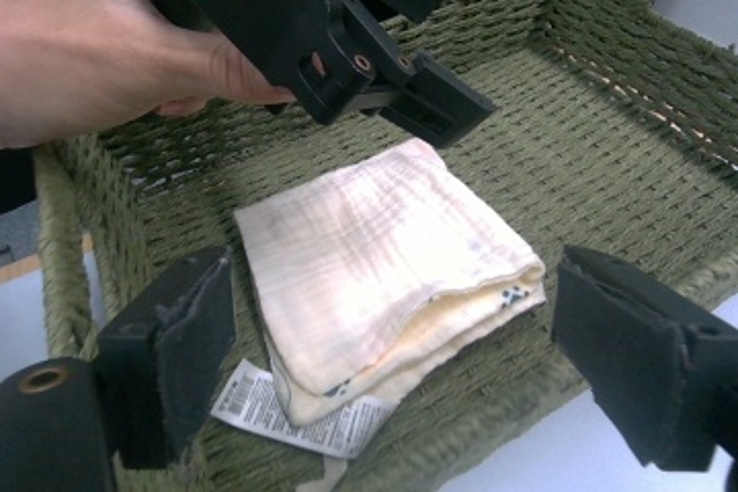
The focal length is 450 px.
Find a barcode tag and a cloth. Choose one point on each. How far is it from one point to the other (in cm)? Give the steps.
Barcode tag: at (333, 425), depth ≈ 20.7 cm
Cloth: at (384, 255), depth ≈ 24.2 cm
Difference in the image plane ≈ 8.3 cm
Depth difference = 24.2 - 20.7 = 3.5 cm
Distance = √(difference in the image plane² + depth difference²) = √(8.3² + 3.5²) = 9.0 cm
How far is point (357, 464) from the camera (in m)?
0.204
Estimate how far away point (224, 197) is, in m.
0.312
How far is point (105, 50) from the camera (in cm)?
15.0
